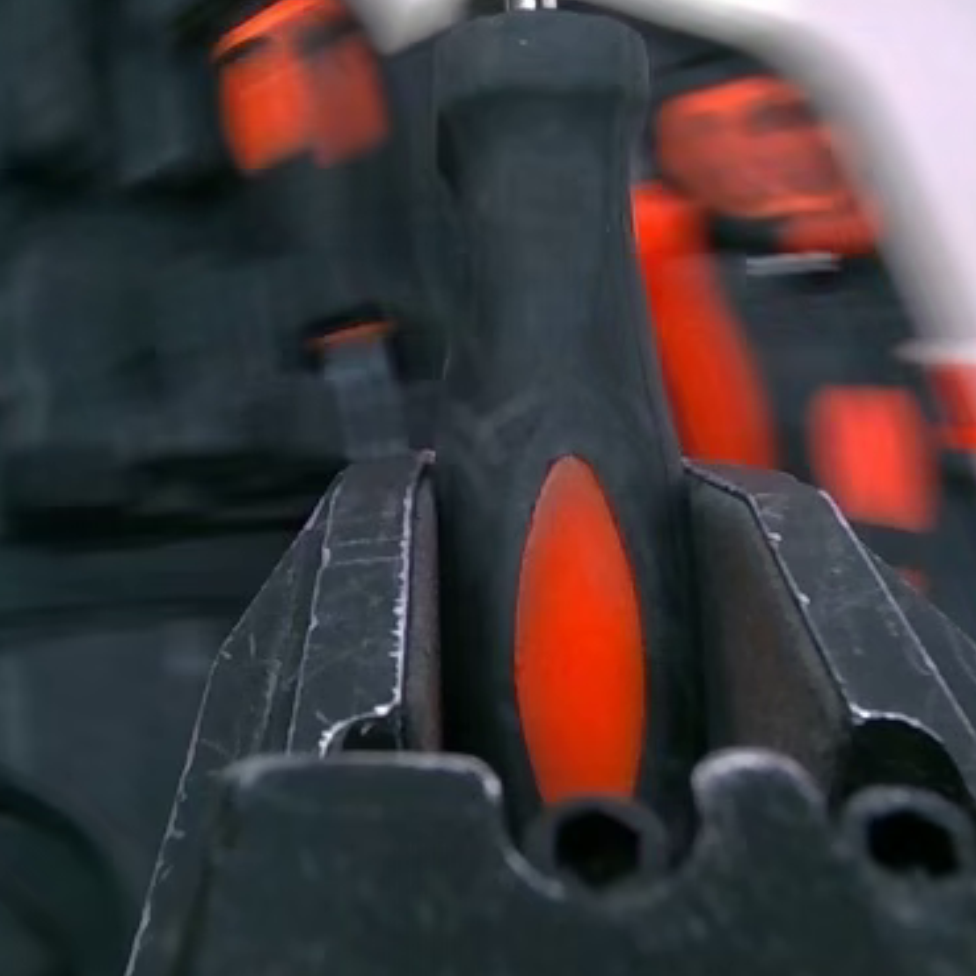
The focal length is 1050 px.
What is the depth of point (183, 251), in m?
0.211
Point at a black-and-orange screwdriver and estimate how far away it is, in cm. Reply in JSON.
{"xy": [565, 584], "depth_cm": 8.6}
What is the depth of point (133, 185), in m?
0.215
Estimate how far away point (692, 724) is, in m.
0.088
